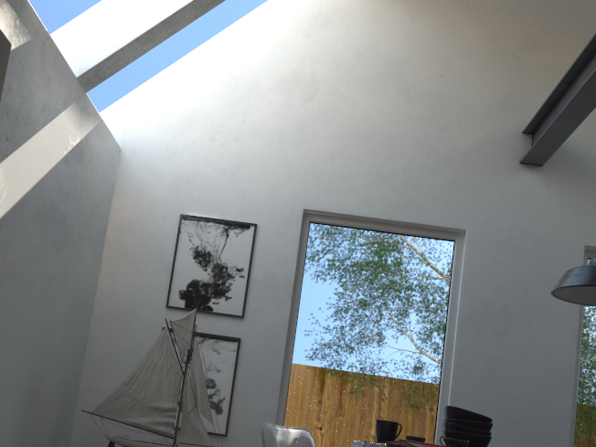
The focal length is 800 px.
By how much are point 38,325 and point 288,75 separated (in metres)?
2.28

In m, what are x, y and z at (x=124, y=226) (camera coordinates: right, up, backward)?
(-1.06, -0.02, -4.86)

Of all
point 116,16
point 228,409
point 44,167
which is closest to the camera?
point 44,167

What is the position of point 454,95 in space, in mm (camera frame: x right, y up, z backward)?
(969, 778, -5077)

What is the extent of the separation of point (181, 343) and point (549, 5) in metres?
3.14

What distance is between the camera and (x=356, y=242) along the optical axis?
4930mm

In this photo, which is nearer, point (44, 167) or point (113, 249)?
point (44, 167)

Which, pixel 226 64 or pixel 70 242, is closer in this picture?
pixel 70 242

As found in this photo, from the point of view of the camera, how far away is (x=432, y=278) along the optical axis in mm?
4871

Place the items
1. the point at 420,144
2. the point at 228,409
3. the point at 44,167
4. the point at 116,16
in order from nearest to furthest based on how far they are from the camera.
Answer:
1. the point at 44,167
2. the point at 116,16
3. the point at 228,409
4. the point at 420,144

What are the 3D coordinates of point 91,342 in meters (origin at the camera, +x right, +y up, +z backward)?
(-1.24, -0.71, -4.68)

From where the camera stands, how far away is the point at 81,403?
4582mm

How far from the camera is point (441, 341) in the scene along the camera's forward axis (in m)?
4.77

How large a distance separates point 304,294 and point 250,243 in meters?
0.45

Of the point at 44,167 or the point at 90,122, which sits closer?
the point at 44,167

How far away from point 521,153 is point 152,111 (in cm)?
228

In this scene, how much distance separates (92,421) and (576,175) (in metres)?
3.25

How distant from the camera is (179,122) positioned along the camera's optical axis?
5034 millimetres

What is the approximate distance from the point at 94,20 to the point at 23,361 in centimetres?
174

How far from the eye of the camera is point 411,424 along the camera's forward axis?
183 inches

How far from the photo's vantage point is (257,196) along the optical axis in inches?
193

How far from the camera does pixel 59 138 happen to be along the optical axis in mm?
3861

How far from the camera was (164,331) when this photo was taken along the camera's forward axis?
424cm
